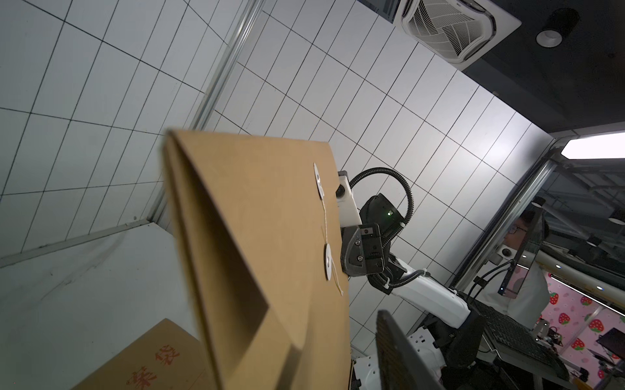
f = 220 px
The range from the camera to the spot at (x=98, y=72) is 42.3 centimetres.
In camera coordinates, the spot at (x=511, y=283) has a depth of 57.4 centimetres.
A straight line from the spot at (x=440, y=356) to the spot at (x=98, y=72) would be 87.0 centimetres long.
